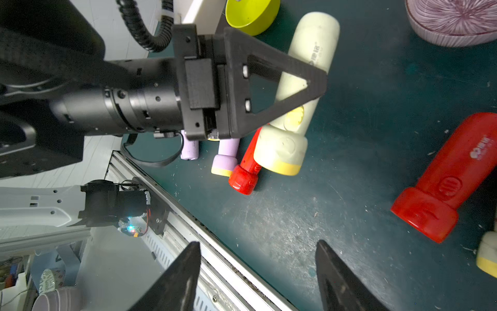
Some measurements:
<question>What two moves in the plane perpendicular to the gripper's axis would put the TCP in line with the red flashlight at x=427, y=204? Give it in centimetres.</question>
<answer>right: 16.6 centimeters, then down: 3.0 centimeters</answer>
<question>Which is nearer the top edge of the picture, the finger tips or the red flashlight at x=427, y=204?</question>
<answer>the red flashlight at x=427, y=204</answer>
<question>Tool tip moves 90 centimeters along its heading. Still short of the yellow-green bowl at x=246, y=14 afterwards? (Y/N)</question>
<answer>N</answer>
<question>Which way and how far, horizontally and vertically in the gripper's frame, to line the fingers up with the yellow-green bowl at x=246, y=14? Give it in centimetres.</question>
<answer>left: 2.2 centimeters, then up: 16.6 centimeters</answer>
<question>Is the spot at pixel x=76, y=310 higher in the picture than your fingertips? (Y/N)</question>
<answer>N</answer>
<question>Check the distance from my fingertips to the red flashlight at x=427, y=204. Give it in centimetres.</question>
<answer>18.1 centimeters</answer>
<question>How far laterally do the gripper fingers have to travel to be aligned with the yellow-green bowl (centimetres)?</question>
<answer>left: 2.2 centimeters</answer>
